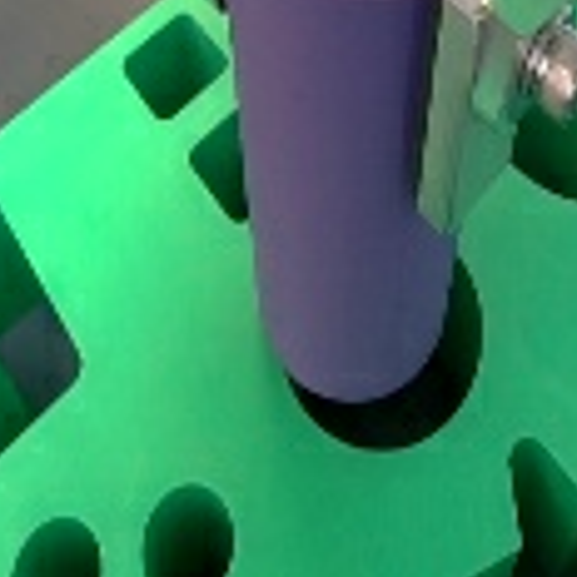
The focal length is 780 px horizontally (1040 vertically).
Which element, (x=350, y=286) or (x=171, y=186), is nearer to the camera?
(x=350, y=286)

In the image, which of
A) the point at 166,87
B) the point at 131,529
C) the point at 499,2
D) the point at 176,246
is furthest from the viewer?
the point at 166,87

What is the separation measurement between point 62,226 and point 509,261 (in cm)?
12.7

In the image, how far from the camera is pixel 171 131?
0.776 ft

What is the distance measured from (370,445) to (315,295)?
84mm

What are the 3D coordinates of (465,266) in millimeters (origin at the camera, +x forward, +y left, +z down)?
(209, -48, -5)

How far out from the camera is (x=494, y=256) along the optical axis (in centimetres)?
20.8

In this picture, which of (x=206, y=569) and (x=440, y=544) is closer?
(x=440, y=544)

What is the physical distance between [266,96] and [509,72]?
44mm

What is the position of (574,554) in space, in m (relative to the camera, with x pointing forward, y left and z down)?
(0.206, -0.076, 0.052)

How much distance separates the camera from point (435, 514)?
7.24 inches

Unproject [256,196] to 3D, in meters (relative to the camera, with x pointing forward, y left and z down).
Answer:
(0.160, 0.007, -0.014)

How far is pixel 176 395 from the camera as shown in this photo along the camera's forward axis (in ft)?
0.664

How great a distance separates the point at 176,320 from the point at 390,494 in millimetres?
67

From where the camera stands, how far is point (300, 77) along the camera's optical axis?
12.6 cm

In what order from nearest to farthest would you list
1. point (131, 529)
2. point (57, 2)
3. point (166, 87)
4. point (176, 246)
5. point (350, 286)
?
point (350, 286), point (131, 529), point (176, 246), point (166, 87), point (57, 2)

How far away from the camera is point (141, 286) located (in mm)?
216

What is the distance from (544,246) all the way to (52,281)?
13.6cm

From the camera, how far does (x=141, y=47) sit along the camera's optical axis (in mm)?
253

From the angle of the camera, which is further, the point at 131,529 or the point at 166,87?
the point at 166,87

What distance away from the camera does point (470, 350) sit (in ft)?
0.720

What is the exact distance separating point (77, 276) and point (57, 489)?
4.6 centimetres

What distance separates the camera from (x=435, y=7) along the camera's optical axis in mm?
115
